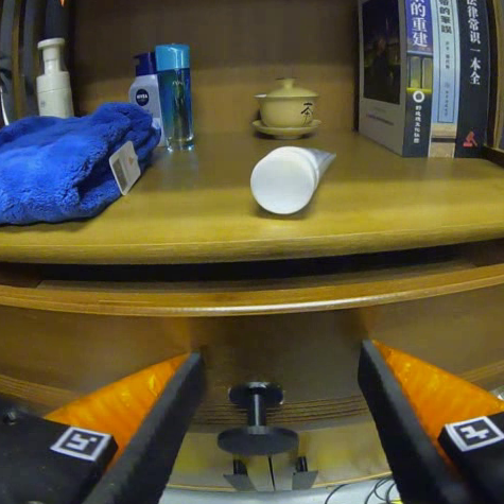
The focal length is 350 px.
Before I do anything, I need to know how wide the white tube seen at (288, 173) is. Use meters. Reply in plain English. roughly 0.04 meters
